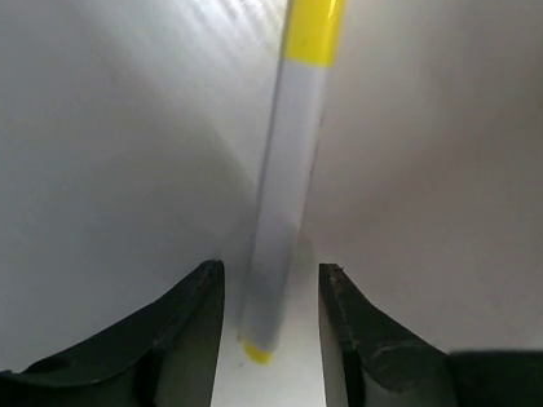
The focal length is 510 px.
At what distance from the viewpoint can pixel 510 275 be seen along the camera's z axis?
18.4 cm

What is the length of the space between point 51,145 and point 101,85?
19 millimetres

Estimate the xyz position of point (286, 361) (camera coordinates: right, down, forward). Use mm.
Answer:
(5, 54, 174)

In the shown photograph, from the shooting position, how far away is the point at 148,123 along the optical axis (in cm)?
13.0

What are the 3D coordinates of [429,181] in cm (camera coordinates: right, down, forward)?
(5.0, -0.7, 15.8)

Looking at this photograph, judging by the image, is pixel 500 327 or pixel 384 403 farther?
pixel 500 327

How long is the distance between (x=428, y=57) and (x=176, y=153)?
0.075m

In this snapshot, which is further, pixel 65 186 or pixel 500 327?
pixel 500 327

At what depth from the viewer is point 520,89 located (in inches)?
6.03

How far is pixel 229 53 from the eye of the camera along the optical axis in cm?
12.8

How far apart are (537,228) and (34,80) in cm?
16.6

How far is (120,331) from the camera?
0.302ft

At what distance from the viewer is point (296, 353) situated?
0.568ft

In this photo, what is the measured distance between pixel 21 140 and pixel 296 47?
71 millimetres

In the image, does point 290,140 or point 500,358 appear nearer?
point 500,358

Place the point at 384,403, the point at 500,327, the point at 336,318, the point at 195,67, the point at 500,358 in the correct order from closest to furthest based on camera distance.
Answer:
1. the point at 500,358
2. the point at 384,403
3. the point at 336,318
4. the point at 195,67
5. the point at 500,327

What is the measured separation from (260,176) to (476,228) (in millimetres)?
80

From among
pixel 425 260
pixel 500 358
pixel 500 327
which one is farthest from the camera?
pixel 500 327

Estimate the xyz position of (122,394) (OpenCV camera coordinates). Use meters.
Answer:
(-0.020, 0.025, 0.066)

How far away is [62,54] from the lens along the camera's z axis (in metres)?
0.119

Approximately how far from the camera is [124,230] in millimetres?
140

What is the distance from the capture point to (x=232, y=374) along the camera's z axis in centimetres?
17.0
